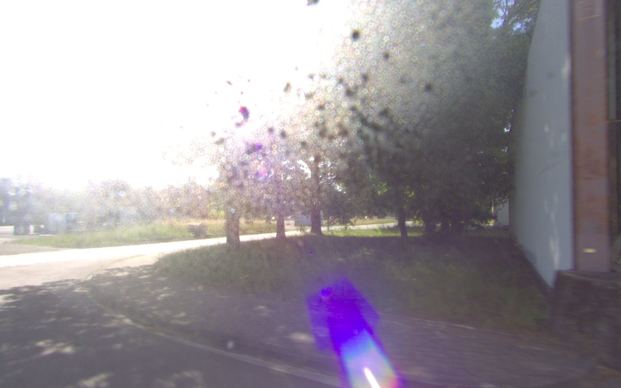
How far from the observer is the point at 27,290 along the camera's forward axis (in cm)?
781

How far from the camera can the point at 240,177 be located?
1450cm

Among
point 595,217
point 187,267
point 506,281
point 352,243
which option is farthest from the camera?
point 352,243

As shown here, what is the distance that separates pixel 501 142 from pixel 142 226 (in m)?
24.9

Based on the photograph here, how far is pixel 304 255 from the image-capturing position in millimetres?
11086

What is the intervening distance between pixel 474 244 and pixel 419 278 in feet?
27.6

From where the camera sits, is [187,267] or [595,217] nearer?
[595,217]

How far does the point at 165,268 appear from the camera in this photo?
9.54m

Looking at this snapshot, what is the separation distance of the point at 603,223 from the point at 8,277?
12734mm

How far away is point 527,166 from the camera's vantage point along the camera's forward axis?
1050 centimetres

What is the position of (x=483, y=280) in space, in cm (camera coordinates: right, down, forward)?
(308, 150, 705)

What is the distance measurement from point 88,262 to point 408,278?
11327 millimetres

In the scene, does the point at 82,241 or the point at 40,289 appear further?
the point at 82,241

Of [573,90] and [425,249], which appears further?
[425,249]

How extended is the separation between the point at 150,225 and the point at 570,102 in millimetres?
28220

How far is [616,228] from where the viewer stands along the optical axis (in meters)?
4.84

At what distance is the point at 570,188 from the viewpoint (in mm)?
5471

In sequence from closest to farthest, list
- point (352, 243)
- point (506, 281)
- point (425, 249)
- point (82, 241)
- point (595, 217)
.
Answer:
1. point (595, 217)
2. point (506, 281)
3. point (425, 249)
4. point (352, 243)
5. point (82, 241)

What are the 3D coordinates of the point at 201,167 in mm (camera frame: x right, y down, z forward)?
(-4406, -1042, 15230)

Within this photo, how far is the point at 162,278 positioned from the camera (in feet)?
28.2

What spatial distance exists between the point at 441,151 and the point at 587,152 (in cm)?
823

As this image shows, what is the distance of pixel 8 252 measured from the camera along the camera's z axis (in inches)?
690

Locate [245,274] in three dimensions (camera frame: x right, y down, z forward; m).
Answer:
(-1.36, 1.61, 7.83)
